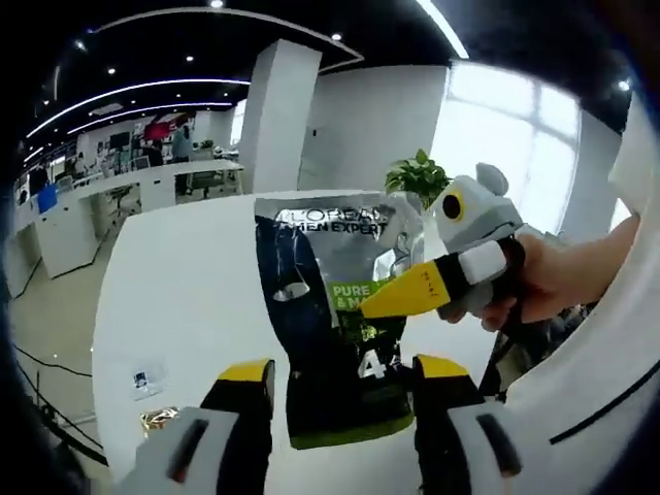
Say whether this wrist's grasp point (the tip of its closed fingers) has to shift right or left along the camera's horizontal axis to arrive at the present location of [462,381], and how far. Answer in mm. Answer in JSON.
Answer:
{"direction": "right", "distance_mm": 55}

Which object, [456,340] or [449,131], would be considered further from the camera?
[449,131]

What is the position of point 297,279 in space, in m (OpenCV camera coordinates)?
(-0.024, 0.010, 0.121)

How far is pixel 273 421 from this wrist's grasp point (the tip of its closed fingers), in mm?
182

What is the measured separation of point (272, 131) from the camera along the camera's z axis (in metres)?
2.28

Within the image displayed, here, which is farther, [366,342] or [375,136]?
[375,136]

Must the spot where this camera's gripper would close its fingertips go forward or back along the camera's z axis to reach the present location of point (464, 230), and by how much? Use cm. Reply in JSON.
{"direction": "forward", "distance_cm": 4.7}

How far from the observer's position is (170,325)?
0.28 metres

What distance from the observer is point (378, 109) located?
2427 mm

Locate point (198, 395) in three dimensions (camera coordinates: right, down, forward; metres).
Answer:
(-0.185, 0.175, 0.199)

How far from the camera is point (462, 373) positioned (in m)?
0.08

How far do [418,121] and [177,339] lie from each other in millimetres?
2892

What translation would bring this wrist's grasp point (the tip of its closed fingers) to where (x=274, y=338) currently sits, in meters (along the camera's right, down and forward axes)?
(-0.102, 0.073, 0.199)

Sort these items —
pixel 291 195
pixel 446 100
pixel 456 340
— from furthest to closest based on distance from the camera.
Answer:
pixel 446 100 → pixel 291 195 → pixel 456 340

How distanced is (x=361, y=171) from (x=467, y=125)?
161.1cm

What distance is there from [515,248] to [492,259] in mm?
40

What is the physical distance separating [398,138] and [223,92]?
4965 millimetres

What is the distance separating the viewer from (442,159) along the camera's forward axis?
6.960 feet

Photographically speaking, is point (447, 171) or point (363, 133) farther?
point (363, 133)

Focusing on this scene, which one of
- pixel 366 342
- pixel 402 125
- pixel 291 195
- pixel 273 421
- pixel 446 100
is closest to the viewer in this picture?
pixel 366 342

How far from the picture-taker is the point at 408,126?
223.7 centimetres

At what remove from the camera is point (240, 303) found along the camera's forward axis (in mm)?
373

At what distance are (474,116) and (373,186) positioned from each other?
166.7 centimetres

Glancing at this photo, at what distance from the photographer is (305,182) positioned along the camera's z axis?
12.020ft

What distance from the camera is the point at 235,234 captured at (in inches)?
23.99

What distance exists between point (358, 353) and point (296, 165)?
10.059 feet

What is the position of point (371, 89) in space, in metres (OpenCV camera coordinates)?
(0.456, -2.475, 2.384)
